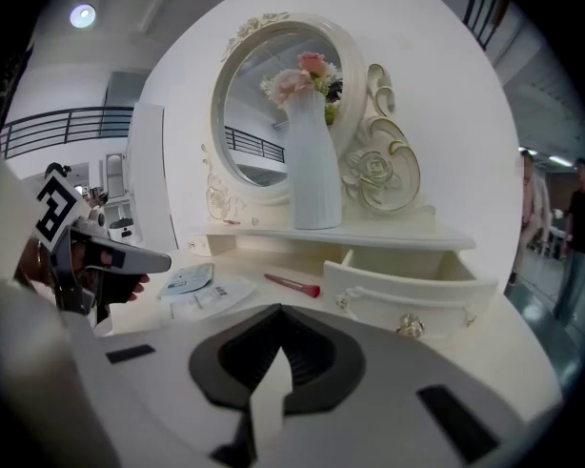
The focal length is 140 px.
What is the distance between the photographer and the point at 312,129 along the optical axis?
7.73 inches

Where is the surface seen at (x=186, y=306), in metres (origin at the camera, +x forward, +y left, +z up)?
(0.185, 0.172, -0.118)

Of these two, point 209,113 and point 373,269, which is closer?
point 373,269

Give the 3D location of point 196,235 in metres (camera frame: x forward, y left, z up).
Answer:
(0.411, 0.308, -0.005)

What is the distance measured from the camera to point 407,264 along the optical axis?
15.4cm

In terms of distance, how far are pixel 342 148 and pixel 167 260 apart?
34.8cm

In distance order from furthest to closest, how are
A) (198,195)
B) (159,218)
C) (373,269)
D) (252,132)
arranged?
(159,218), (198,195), (252,132), (373,269)

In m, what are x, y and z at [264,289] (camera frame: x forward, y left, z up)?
(0.233, 0.048, -0.094)

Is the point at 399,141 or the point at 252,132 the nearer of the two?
the point at 399,141

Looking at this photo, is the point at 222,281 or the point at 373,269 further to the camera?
the point at 222,281

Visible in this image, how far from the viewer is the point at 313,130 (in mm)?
196

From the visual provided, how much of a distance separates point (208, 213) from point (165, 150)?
786 mm

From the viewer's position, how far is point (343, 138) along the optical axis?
0.25m

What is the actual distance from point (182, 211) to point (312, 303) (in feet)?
2.93

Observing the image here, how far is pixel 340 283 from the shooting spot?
133mm

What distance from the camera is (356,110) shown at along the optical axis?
0.710 ft

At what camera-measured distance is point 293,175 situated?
226 millimetres

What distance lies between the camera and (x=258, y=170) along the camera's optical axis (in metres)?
0.40

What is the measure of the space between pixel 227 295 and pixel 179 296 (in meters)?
0.10

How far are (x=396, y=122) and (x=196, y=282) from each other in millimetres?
504

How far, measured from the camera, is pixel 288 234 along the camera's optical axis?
0.783 feet

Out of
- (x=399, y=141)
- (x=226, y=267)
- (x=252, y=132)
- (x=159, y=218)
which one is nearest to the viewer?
(x=399, y=141)

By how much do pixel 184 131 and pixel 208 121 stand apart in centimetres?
27.8
